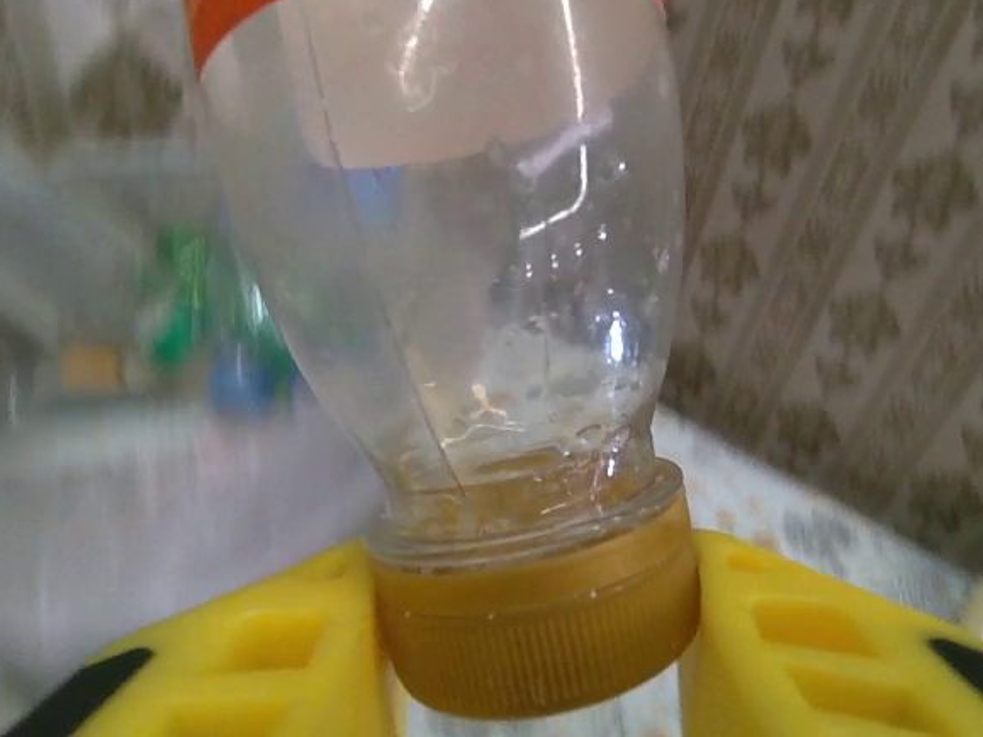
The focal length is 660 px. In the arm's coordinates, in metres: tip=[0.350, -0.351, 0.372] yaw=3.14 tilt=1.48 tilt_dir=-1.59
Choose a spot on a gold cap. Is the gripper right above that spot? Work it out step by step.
Gold cap: at (556, 634)
Going straight down, the gripper lands at: (538, 572)
Offset right in the picture ~ -0.001 m
Offset up in the picture ~ -0.020 m
Picture right, in the arm's axes = (cos(yaw), sin(yaw)) = (cos(3.14), sin(3.14)) = (-1.000, 0.002)
Picture up, in the arm's axes = (-sin(yaw), cos(yaw)) = (-0.002, -1.000)
Move = offset right * picture right + offset up * picture up = -0.001 * (-1.000, 0.002) + (-0.020) * (-0.002, -1.000) = (0.001, 0.020) m
Target = tip + move = (0.350, -0.351) + (0.001, 0.020) = (0.351, -0.331) m
Length of the move = sqrt(0.001**2 + 0.020**2) = 0.02002 m
Lined up (within 0.02 m)? 0.02002 >= 0.02, so no
